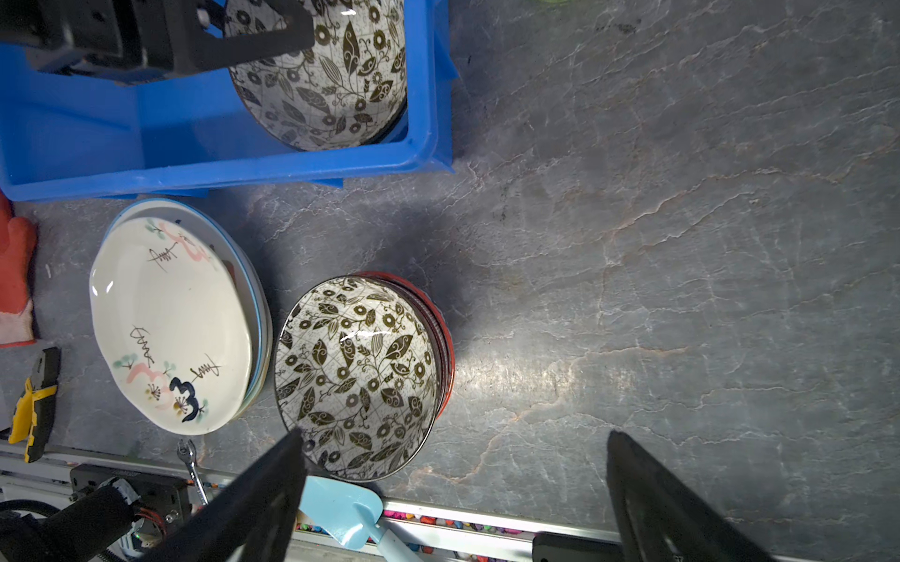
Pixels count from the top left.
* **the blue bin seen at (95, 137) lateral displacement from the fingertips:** 33.6 centimeters left
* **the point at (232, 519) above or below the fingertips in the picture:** Below
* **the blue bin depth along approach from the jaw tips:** 26.1 centimeters
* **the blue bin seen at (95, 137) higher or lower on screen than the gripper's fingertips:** Higher
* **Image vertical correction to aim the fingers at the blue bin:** Up
